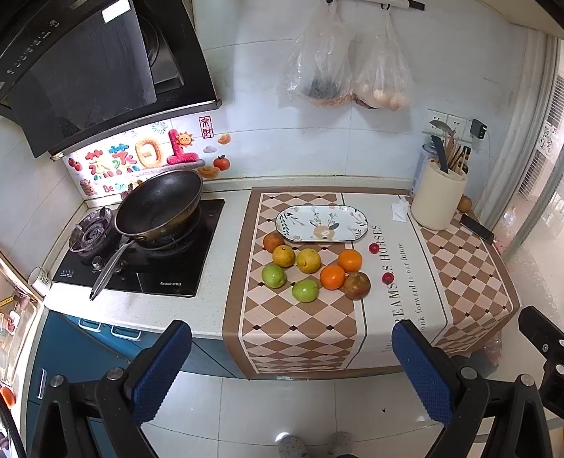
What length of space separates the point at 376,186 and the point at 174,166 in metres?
0.771

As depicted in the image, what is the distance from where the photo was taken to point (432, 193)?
63.8 centimetres

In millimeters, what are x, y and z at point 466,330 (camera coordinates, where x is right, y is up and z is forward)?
(521, -275, 495)

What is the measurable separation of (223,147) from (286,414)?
1.215 meters

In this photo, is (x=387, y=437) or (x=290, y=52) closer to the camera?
(x=290, y=52)

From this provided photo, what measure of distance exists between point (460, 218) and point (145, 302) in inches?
43.05

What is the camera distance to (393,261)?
24.53 inches

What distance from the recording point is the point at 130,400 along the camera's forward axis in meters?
0.054

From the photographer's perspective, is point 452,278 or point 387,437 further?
point 387,437

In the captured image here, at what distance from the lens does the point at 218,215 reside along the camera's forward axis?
31.65 inches

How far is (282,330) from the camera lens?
509 millimetres

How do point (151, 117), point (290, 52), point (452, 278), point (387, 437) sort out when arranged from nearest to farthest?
1. point (290, 52)
2. point (452, 278)
3. point (151, 117)
4. point (387, 437)

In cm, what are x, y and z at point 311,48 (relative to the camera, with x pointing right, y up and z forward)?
(6.6, 44.5, 47.0)

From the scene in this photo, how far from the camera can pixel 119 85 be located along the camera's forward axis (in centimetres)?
42.8

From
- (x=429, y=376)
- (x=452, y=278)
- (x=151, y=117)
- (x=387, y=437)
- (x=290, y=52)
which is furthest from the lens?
(x=387, y=437)

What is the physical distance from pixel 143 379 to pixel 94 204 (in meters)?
1.269

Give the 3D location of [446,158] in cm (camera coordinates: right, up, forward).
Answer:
(49.5, 22.8, 59.2)

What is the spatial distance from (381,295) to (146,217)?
2.457ft

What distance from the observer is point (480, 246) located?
63.6 cm

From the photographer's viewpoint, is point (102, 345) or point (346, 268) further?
point (102, 345)

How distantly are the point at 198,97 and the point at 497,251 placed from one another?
1095 mm

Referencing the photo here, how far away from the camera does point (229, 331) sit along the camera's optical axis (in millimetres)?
512

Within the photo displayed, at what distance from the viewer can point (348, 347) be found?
52.3cm
